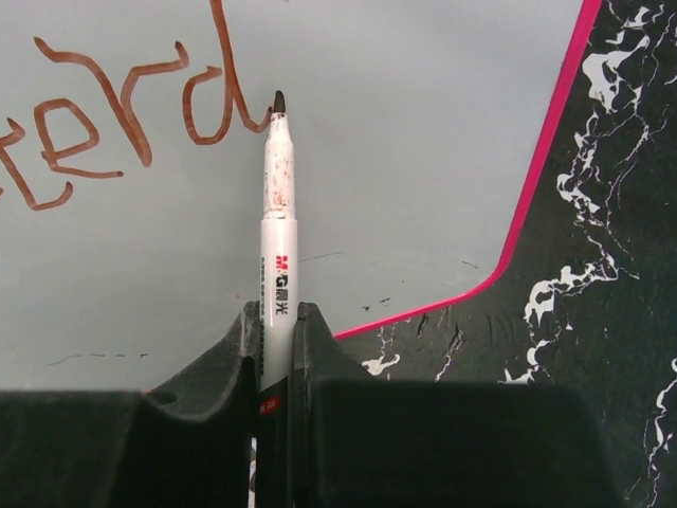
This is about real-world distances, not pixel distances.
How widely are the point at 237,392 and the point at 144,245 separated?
0.11m

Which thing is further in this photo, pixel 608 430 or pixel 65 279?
pixel 608 430

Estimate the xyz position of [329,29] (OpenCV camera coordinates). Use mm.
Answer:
(-3, -64, 132)

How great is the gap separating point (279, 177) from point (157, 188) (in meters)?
0.05

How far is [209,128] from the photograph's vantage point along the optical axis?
0.14 metres

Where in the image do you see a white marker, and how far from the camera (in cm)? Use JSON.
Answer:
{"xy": [277, 242], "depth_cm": 12.4}

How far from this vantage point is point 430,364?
10.70 inches

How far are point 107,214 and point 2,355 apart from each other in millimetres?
90

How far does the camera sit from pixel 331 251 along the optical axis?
19.9 cm

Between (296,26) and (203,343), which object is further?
(203,343)

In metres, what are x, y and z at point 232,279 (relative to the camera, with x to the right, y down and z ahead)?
(-0.045, 0.011, 0.191)

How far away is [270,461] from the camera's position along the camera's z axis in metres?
0.09

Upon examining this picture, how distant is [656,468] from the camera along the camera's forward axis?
0.28m

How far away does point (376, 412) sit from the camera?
33 millimetres

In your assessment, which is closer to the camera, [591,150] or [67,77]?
[67,77]

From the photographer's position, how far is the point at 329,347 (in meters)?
0.10

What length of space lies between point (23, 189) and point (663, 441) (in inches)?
13.60

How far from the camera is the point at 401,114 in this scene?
0.523ft
